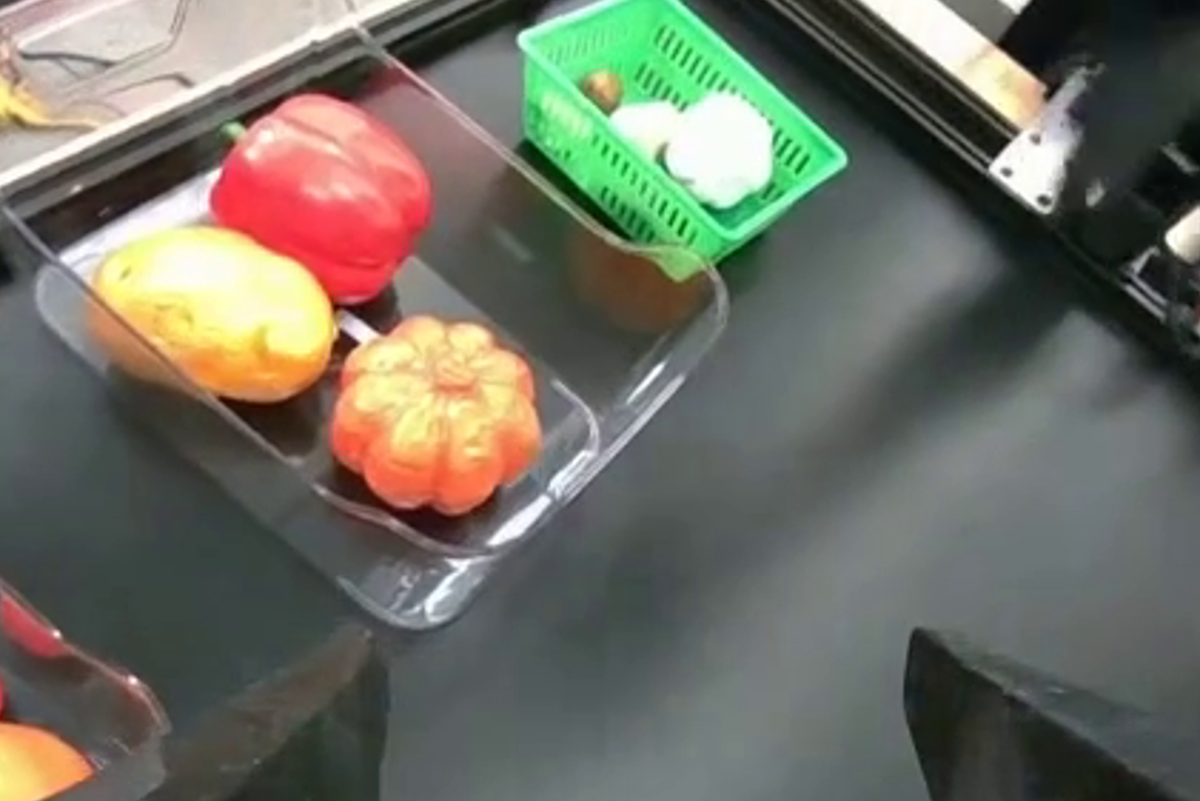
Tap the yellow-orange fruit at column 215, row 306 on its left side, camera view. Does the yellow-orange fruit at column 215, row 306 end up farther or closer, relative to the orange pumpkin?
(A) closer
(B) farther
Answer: A
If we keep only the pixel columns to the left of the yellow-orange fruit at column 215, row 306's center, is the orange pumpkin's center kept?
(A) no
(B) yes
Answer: A
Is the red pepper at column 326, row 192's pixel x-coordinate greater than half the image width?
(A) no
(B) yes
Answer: A
